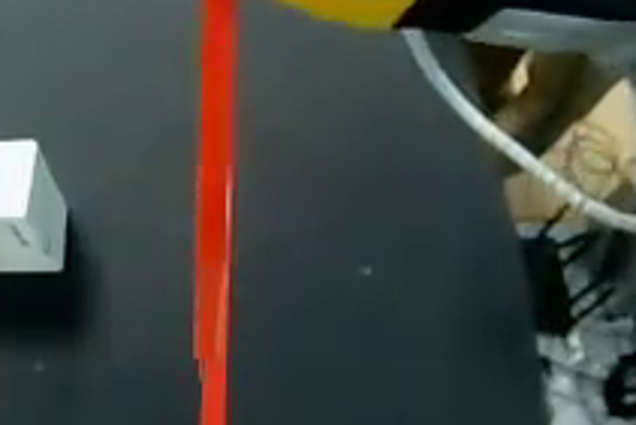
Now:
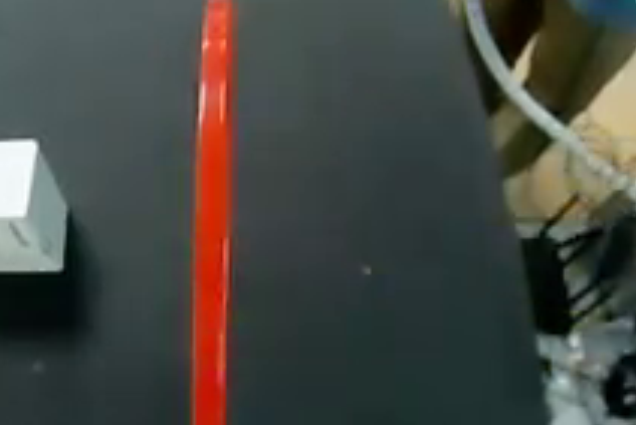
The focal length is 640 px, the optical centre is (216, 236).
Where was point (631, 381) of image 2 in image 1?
[631, 381]
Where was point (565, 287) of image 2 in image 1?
[565, 287]
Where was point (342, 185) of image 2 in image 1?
[341, 186]
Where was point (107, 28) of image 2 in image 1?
[106, 29]
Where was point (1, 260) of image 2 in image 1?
[1, 261]
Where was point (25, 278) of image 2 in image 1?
[25, 278]
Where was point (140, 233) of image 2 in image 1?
[139, 234]
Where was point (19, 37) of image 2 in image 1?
[19, 38]
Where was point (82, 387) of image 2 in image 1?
[82, 387]
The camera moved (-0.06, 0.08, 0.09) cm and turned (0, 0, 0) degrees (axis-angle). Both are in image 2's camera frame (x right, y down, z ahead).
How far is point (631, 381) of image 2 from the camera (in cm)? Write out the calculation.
Same point in image 1: (631, 381)
Lens distortion: too large to triangulate
Estimated depth ≈ 102.3 cm
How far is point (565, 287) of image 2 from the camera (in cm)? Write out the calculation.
Same point in image 1: (565, 287)
Lens distortion: too large to triangulate
Estimated depth ≈ 115.9 cm
